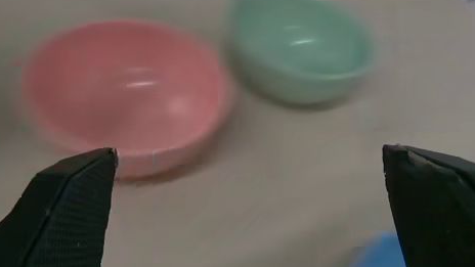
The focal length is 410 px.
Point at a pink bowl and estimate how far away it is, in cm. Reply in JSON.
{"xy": [132, 87], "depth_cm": 31.8}
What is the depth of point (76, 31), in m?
0.28
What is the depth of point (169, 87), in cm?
32.5
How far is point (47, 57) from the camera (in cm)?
26.6
